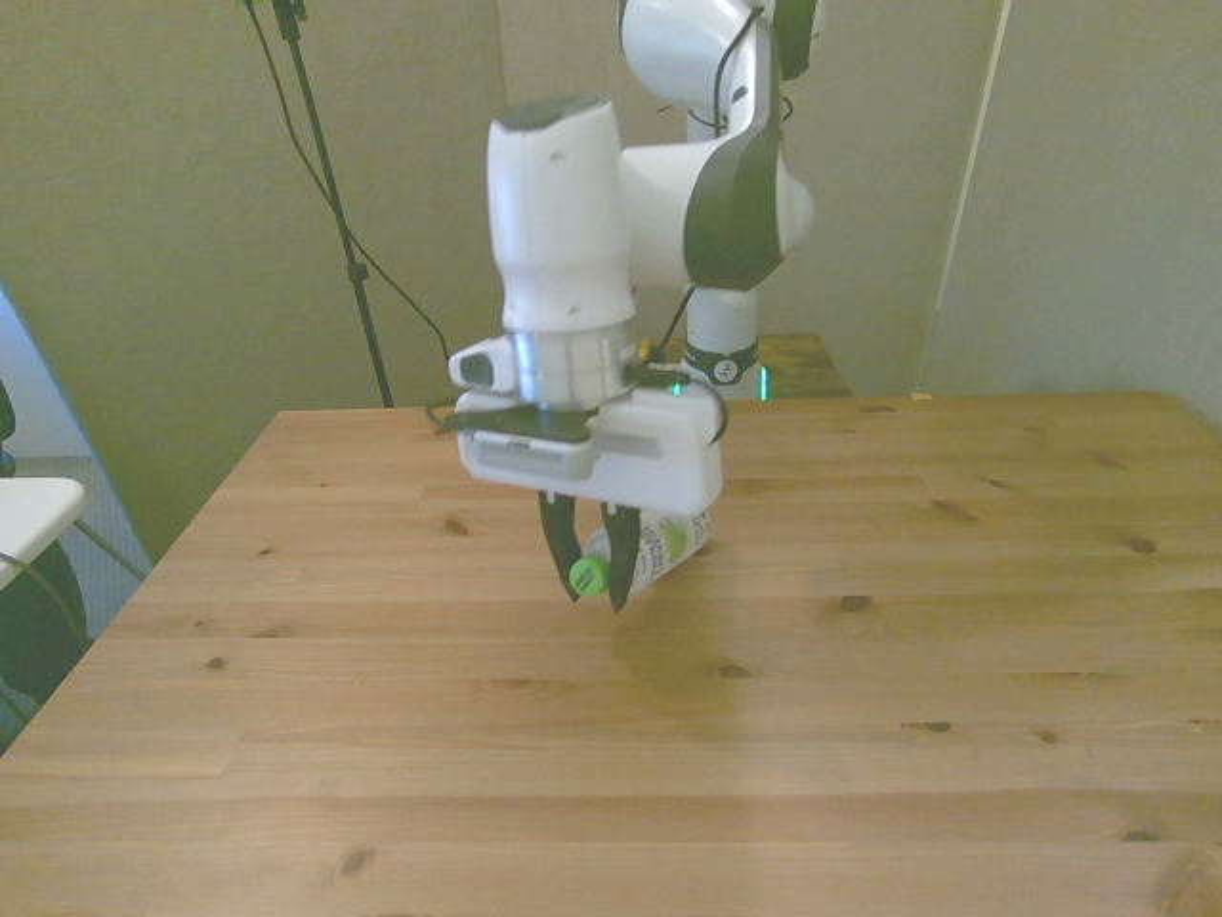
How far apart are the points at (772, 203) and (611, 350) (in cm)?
13.5
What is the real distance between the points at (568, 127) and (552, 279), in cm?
8.3
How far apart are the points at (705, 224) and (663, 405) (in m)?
0.119
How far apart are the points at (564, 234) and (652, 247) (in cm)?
8.8
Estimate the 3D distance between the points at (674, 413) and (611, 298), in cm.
7.9
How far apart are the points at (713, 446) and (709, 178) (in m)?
0.166
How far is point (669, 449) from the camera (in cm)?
46.3
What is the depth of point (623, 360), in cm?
46.5
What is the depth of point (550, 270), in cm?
43.4
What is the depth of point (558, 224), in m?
0.421
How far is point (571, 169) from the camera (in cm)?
41.2
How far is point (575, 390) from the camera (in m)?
0.459
